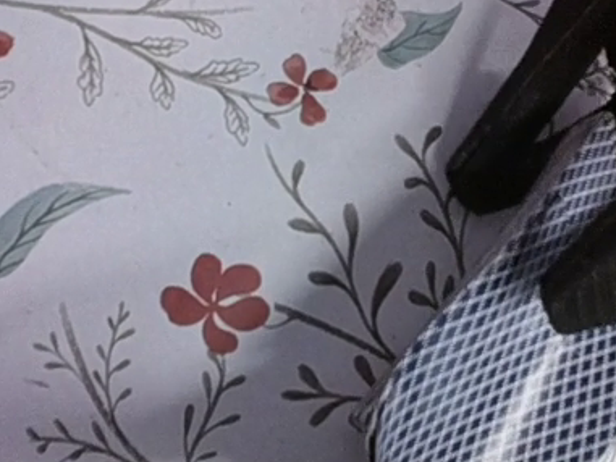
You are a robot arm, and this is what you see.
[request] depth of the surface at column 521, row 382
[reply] 4.3 inches
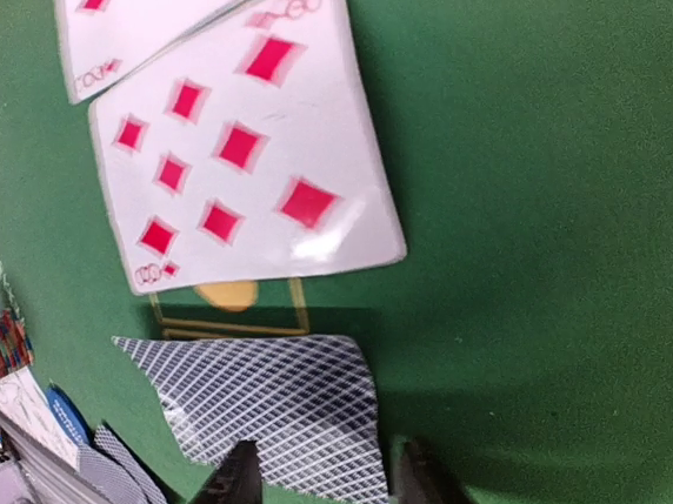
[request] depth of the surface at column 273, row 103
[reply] 3.1 inches
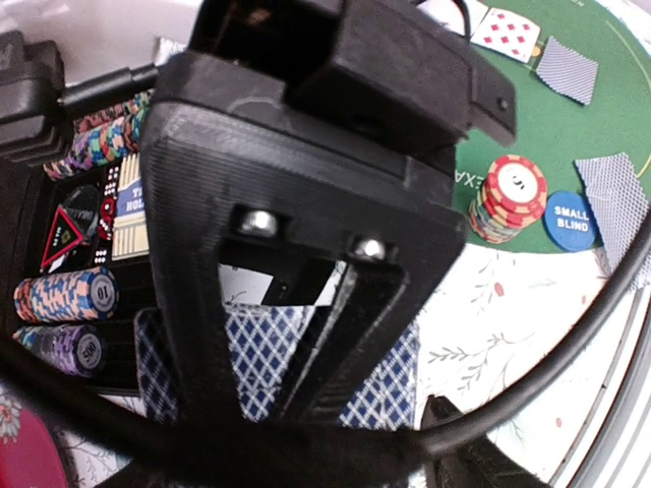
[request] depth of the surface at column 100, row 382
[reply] 7.8 inches
